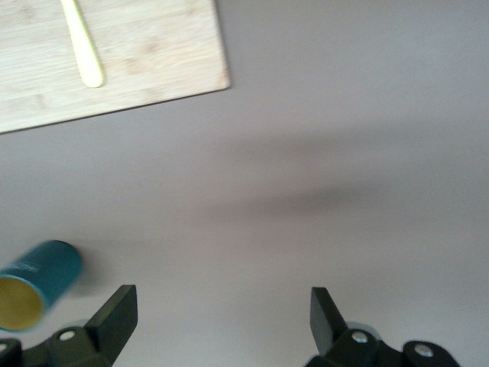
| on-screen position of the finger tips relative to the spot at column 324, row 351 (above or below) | above |
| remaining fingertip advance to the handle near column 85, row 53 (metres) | 0.216 |
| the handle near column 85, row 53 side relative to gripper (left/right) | left |
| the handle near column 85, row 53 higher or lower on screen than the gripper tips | higher |
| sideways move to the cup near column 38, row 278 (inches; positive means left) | 9.5 |
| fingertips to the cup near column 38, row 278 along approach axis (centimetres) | 18.9 |
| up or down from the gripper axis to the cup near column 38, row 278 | down |
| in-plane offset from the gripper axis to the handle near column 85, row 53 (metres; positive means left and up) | (0.181, 0.195) |
